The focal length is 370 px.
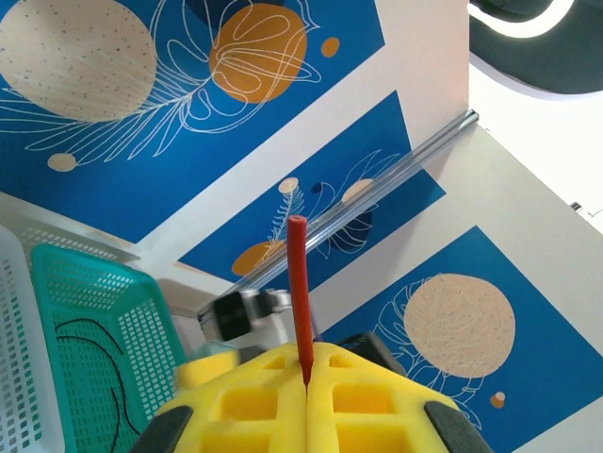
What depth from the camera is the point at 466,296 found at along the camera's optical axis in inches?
34.09

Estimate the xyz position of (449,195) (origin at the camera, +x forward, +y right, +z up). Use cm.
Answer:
(96.0, 38.4, 7.8)

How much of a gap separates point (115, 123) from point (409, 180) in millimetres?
744

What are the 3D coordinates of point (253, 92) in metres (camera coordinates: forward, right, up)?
(0.611, -0.080, 0.219)

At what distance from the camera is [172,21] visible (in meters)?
0.468

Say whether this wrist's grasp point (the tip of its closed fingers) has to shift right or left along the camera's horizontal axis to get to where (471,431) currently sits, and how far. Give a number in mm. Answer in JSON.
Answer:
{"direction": "right", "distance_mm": 25}

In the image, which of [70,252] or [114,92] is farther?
[70,252]

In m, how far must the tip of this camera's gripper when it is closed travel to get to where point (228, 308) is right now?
0.259

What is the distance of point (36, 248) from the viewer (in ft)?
1.773

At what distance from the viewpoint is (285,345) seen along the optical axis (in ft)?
0.292

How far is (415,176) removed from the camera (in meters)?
1.013

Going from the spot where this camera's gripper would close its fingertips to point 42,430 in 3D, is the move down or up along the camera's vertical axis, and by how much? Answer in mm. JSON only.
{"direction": "down", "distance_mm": 187}

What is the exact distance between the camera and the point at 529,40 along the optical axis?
2360 millimetres

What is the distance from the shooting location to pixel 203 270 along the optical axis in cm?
93.4

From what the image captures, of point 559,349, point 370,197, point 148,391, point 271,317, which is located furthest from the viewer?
point 370,197

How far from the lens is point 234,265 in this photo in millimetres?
991

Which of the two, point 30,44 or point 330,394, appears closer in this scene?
point 330,394

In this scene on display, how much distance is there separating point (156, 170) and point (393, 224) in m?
0.617

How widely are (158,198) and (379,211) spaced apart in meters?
0.583

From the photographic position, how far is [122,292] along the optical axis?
723mm

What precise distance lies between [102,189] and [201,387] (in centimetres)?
62.4

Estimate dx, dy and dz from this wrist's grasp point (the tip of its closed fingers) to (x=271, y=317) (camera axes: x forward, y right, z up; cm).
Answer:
(24.6, -2.9, -4.9)

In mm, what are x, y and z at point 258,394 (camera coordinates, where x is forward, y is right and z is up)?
(72, -9, -33)

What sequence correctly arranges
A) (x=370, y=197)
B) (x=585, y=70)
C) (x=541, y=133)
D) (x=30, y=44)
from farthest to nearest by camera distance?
1. (x=541, y=133)
2. (x=585, y=70)
3. (x=370, y=197)
4. (x=30, y=44)

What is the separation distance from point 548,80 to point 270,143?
2.625m

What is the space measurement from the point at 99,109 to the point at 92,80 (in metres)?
0.044
